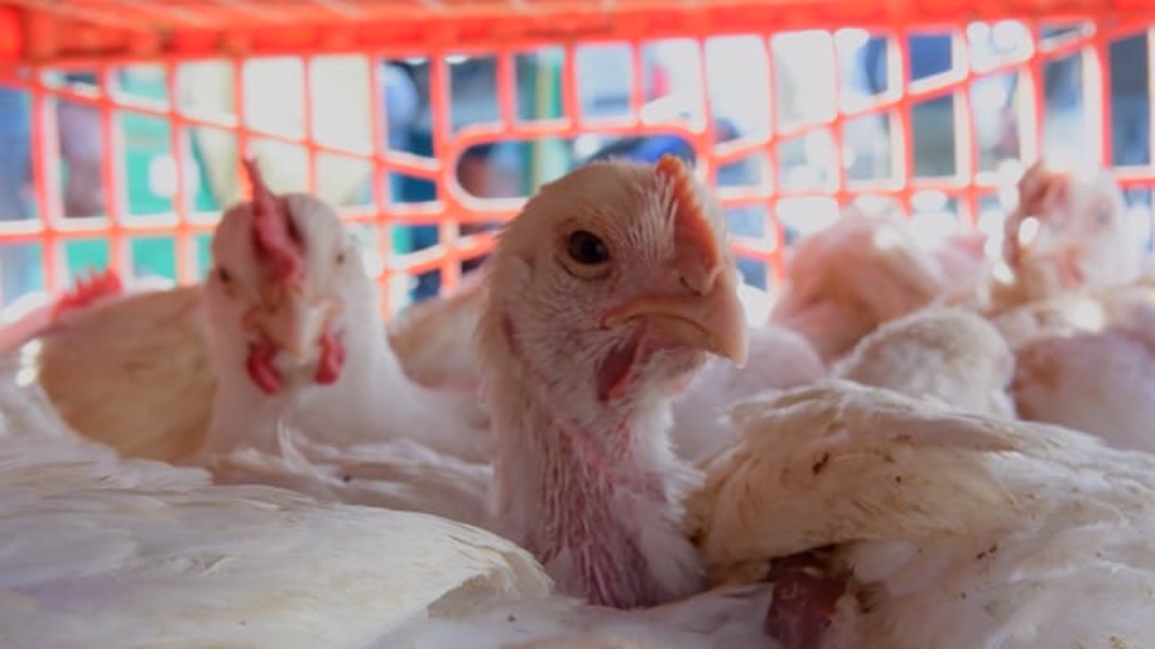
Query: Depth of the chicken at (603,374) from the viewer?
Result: About 0.546 meters
